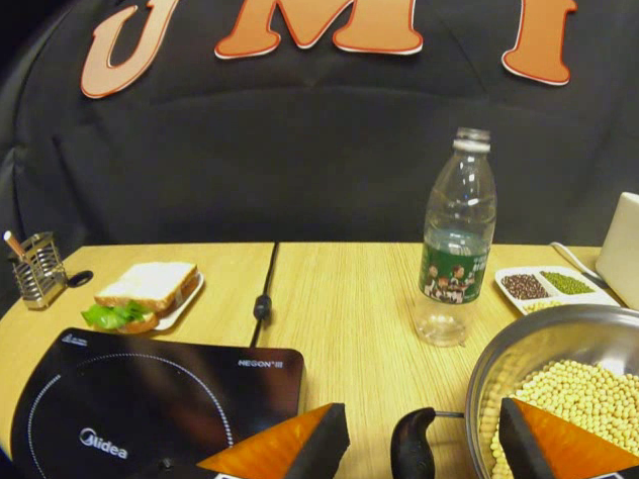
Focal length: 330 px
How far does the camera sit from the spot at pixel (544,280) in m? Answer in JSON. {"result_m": 0.38}
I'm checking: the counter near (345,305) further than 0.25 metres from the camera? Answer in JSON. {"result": true}
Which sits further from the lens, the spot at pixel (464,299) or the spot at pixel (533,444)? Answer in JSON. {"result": "spot at pixel (464,299)"}
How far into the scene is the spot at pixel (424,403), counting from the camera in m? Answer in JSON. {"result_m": 0.23}
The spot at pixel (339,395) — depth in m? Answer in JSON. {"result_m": 0.25}
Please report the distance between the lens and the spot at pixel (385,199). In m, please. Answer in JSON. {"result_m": 0.60}
